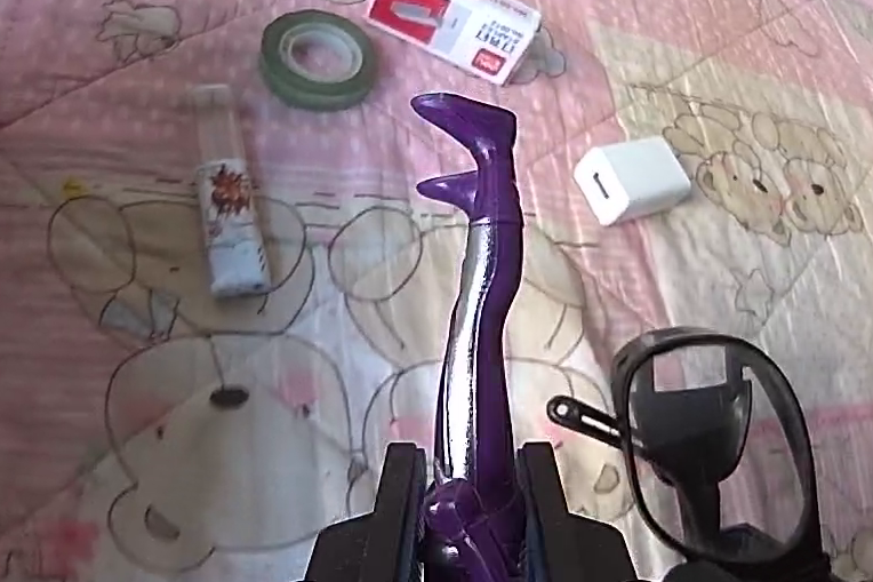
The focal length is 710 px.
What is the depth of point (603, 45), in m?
0.35
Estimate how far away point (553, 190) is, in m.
0.29
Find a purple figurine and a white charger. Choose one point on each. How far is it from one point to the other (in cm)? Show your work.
Purple figurine: pixel (474, 532), depth ≈ 9.7 cm
White charger: pixel (627, 181), depth ≈ 28.5 cm
Offset in the image plane ≈ 10.2 cm
Depth offset = 28.5 − 9.7 = 18.8 cm
Distance = √(offset in the image plane² + depth offset²) = √(10.2² + 18.8²) = 21.4 cm
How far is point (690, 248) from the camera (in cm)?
31.0
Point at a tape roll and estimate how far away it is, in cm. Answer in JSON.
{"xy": [315, 62], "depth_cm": 26.7}
